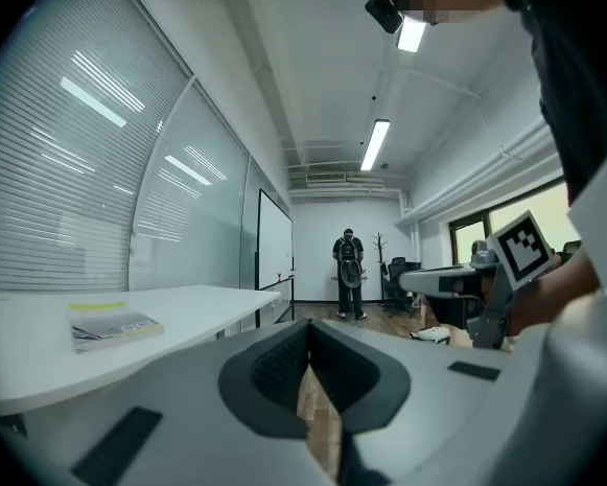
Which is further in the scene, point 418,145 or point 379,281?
point 379,281

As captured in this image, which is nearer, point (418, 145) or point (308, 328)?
point (308, 328)

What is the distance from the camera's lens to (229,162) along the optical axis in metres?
1.34

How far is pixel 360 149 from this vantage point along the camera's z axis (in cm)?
291.2

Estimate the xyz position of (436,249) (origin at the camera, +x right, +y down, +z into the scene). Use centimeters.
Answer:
(275.2, 14.2, 270.6)

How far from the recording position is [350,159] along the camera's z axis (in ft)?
10.64

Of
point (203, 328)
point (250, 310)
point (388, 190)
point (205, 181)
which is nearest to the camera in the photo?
point (203, 328)

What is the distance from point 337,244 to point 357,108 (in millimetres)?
2305

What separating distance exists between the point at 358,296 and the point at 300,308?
1.25m

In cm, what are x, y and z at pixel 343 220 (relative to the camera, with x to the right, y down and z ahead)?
(95.1, -55.1, 368.7)

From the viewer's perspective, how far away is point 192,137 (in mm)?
860

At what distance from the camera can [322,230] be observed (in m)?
3.71

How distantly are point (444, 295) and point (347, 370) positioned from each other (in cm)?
16.7

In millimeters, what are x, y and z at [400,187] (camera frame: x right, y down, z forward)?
(2411, -1372, 3425)

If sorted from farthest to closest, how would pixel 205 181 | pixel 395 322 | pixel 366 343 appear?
1. pixel 395 322
2. pixel 205 181
3. pixel 366 343

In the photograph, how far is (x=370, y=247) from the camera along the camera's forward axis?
3.52 meters

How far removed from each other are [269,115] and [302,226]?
2.43m

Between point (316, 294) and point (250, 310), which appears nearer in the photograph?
point (250, 310)

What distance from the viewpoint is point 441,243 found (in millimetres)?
2558

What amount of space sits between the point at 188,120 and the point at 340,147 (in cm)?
286.6

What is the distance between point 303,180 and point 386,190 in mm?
2012

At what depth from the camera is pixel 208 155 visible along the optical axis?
3.455ft

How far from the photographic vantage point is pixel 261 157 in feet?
6.80
